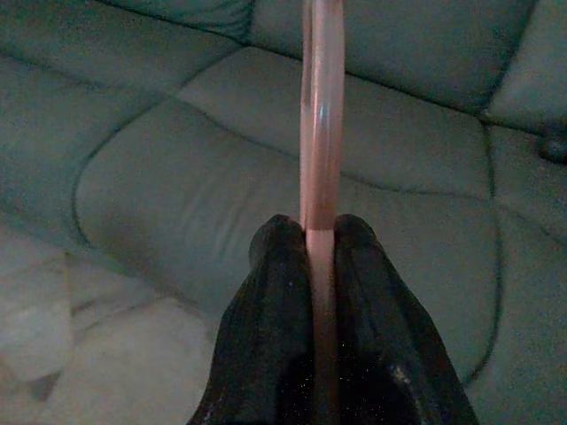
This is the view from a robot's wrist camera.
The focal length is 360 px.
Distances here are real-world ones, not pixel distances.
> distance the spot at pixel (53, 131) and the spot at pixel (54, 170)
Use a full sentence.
Going straight from the spot at pixel (53, 131) to the spot at pixel (54, 170) covers 0.056 m.
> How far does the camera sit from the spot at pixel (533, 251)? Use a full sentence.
Looking through the camera, the spot at pixel (533, 251) is about 0.403 m away.
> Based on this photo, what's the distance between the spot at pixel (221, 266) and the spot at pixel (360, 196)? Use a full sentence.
Between the spot at pixel (221, 266) and the spot at pixel (360, 196), the distance is 0.191 m.
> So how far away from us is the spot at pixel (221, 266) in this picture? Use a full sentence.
The depth of the spot at pixel (221, 266) is 0.386 m.
